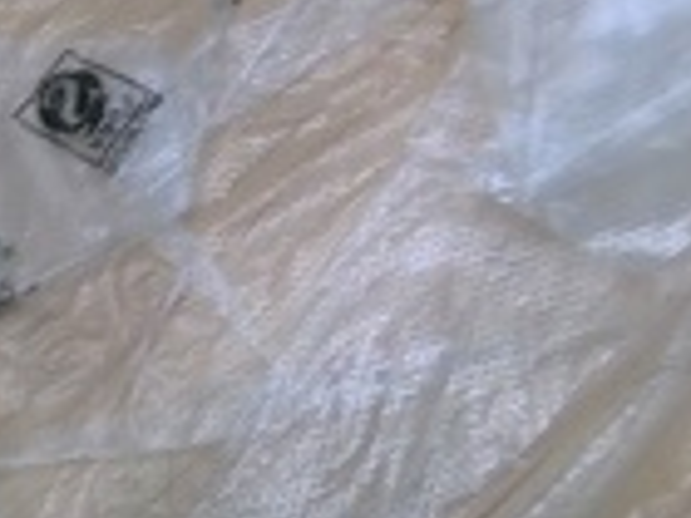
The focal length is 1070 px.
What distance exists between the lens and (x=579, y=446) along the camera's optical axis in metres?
0.136

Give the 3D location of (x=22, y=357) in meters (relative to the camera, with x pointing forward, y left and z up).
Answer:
(0.147, 0.046, -0.014)

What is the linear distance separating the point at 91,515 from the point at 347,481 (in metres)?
0.033

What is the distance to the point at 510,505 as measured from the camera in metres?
0.134

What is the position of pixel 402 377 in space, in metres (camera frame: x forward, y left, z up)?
(0.142, -0.007, -0.015)

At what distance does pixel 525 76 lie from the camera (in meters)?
0.155

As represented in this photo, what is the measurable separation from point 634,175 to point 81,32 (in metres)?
0.086

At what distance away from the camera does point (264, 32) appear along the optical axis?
16.3cm

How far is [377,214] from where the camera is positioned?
15.0 cm

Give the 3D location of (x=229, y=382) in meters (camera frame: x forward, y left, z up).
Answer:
(0.144, 0.016, -0.016)

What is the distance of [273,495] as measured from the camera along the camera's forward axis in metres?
0.137

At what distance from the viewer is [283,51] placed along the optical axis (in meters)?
0.161

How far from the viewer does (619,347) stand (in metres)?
0.140

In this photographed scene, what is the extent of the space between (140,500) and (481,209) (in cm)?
6.0

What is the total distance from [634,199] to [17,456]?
8.9 cm

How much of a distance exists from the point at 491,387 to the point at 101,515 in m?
0.053

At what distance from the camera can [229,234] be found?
0.151 m

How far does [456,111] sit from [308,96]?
2.2 centimetres
